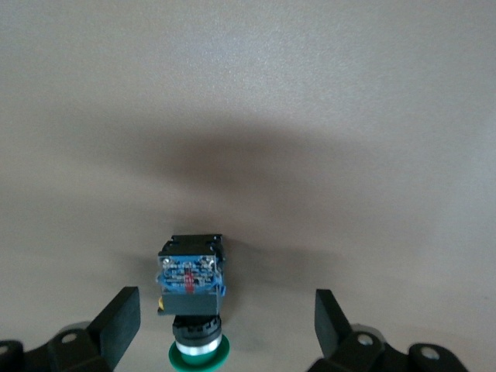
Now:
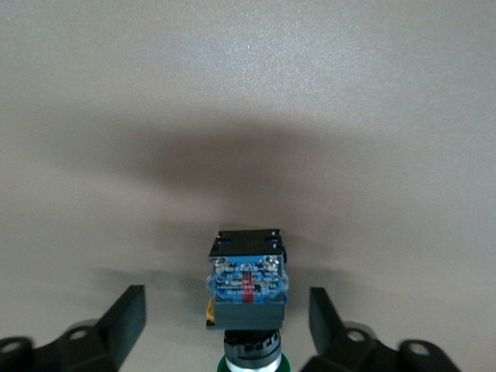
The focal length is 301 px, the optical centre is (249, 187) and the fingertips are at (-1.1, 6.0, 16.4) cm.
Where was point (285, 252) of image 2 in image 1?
[220, 252]
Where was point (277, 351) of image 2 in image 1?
[216, 333]
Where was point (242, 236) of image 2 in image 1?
[188, 240]
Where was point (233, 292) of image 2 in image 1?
[177, 284]
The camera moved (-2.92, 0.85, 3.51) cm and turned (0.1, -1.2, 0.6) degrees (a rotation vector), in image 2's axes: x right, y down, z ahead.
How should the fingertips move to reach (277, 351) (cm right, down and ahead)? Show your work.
Same point in image 1: (216, 333)
Lens distortion: small
Corrected for the turn = (216, 333) rotated by (-0.1, 1.2, -0.6) degrees = (224, 334)
Disparity in x = 224 − 277 = -53 px
Pixels from centre = 224 − 249 = -25 px
Depth = (focal length × move right − pixels from centre × move ahead) / disparity = (301 × (-2.92) − (-25) × 3.51) / (-53) = (-878.92 − (-87.75)) / (-53) = -791.17 / (-53) = 14.9 cm
Right of the camera = (x − centre x) × depth / focal length = (277 − 249) × 14.9 / 301 = 1.4 cm
Down from the camera = (y − centre y) × depth / focal length = (351 − 187) × 14.9 / 301 = 8.1 cm
Offset = (right, down, depth) − fingertips = (1.4, 8.1, 14.9) − (-1.1, 6.0, 16.4) = (2.5, 2.1, -1.5) cm
Between the fingers? no
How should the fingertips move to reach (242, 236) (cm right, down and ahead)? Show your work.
Same point in image 1: (188, 240)
Lens distortion: small
Corrected for the turn = (188, 240) rotated by (-0.1, 1.2, -0.6) degrees = (195, 241)
Disparity in x = 195 − 242 = -47 px
Pixels from centre = 195 − 249 = -54 px
Depth = (focal length × move right − pixels from centre × move ahead) / disparity = (301 × (-2.92) − (-54) × 3.51) / (-47) = (-878.92 − (-189.54)) / (-47) = -689.38 / (-47) = 14.7 cm
Right of the camera = (x − centre x) × depth / focal length = (242 − 249) × 14.7 / 301 = -0.3 cm
Down from the camera = (y − centre y) × depth / focal length = (236 − 187) × 14.7 / 301 = 2.4 cm
Offset = (right, down, depth) − fingertips = (-0.3, 2.4, 14.7) − (-1.1, 6.0, 16.4) = (0.8, -3.6, -1.7) cm
Between the fingers? no
